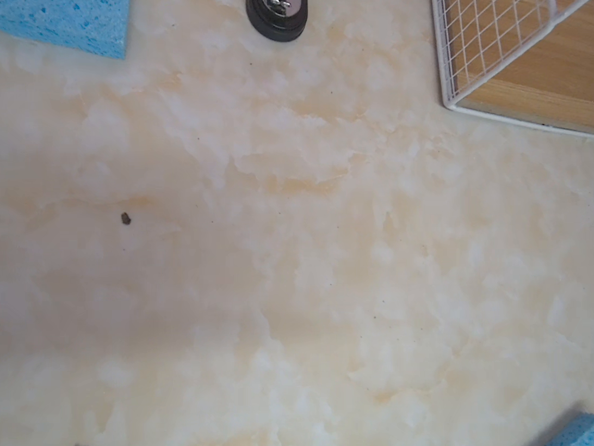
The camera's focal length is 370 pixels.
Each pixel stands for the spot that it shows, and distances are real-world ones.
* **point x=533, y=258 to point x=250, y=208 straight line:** 23 centimetres.
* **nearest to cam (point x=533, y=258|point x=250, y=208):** Point x=250, y=208.
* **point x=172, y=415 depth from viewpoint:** 18 centimetres.
